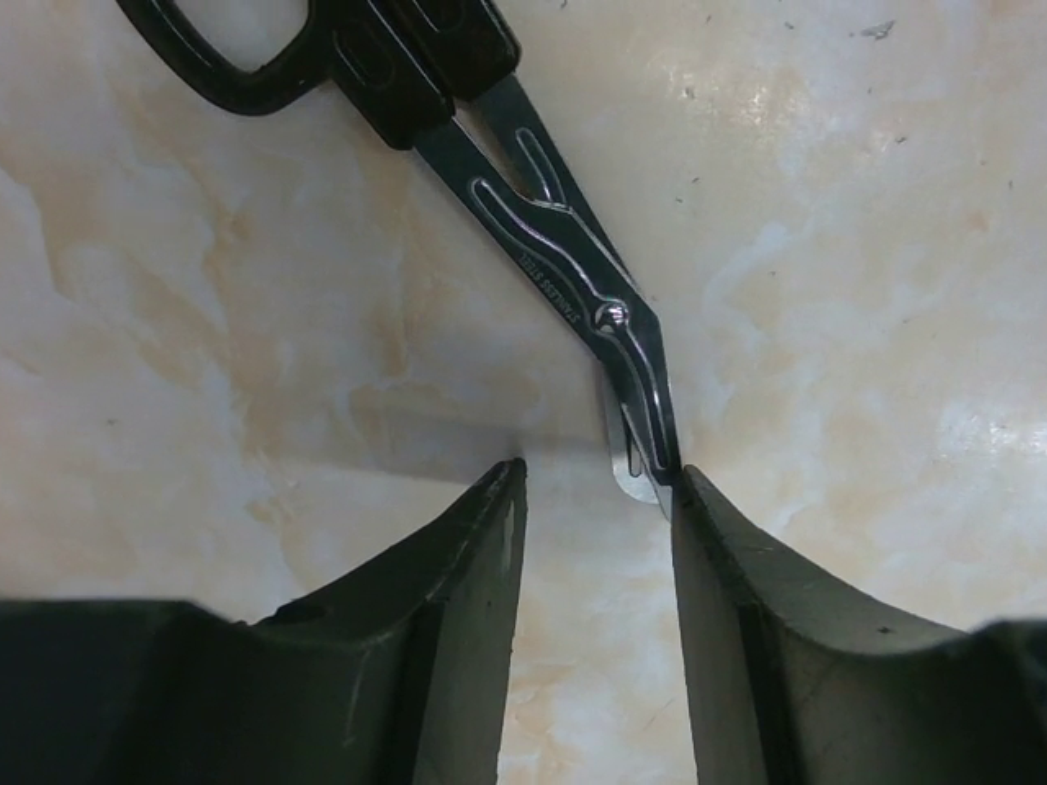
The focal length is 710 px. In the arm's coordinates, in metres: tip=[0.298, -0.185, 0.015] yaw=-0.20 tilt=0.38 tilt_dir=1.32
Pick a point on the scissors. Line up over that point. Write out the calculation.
Scissors: at (414, 56)
Where the gripper would land: (592, 474)
Error right in the image ~ -0.028 m
Error up in the image ~ 0.081 m
Image right, in the arm's axes = (cos(yaw), sin(yaw)) = (cos(-0.20), sin(-0.20)) = (0.980, -0.199)
Image up, in the arm's axes = (-sin(yaw), cos(yaw)) = (0.199, 0.980)
Move = error right * image right + error up * image up = -0.028 * (0.980, -0.199) + 0.081 * (0.199, 0.980) = (-0.011, 0.085) m
Target = tip + move = (0.298, -0.185) + (-0.011, 0.085) = (0.287, -0.100) m
Length of the move = sqrt((-0.011)**2 + 0.085**2) = 0.086 m
Lined up before moving (within 0.02 m)? 0.086 >= 0.02, so no
